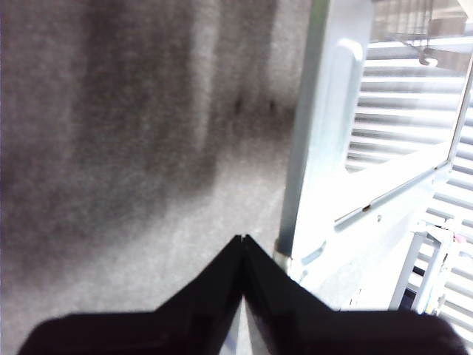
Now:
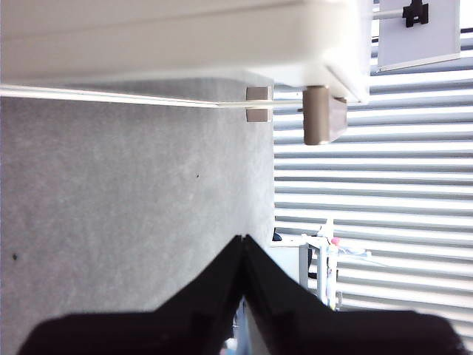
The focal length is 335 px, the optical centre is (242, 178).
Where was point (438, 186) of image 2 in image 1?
out of view
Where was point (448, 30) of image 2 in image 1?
out of view
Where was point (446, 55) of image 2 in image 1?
out of view
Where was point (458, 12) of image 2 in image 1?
out of view
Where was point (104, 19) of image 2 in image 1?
out of view
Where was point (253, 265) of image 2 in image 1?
on the gripper
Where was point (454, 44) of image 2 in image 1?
out of view
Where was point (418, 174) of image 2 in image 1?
out of view
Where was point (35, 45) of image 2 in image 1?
out of view
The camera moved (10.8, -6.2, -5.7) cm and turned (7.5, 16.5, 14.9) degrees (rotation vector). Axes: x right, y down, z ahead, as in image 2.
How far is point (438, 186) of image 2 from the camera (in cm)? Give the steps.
Match in image 1: out of view, so can't triangulate
Estimated depth: about 275.2 cm
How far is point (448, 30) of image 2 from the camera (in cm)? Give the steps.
Match in image 1: out of view, so can't triangulate
Estimated depth: about 94.3 cm
